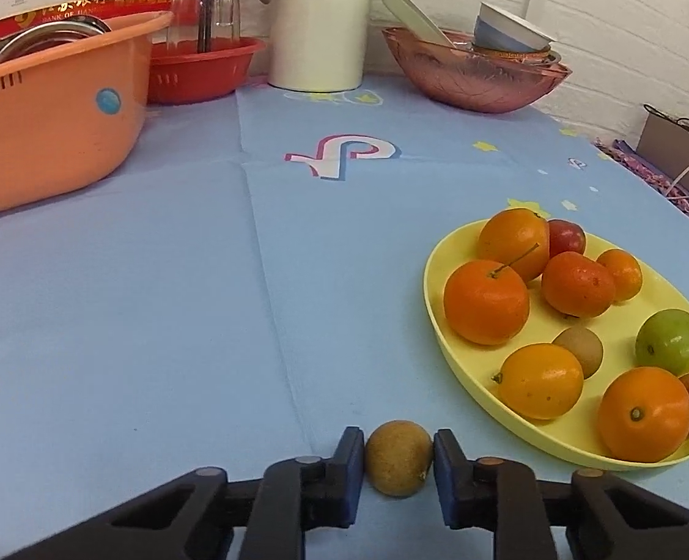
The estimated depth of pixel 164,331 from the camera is 203 mm.
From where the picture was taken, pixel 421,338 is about 211 mm away.
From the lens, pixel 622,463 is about 139 mm away.
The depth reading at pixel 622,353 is 212 mm.
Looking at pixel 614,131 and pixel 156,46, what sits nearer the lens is pixel 156,46.
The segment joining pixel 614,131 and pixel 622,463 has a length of 922 mm.
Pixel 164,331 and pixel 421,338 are 122 mm apart.
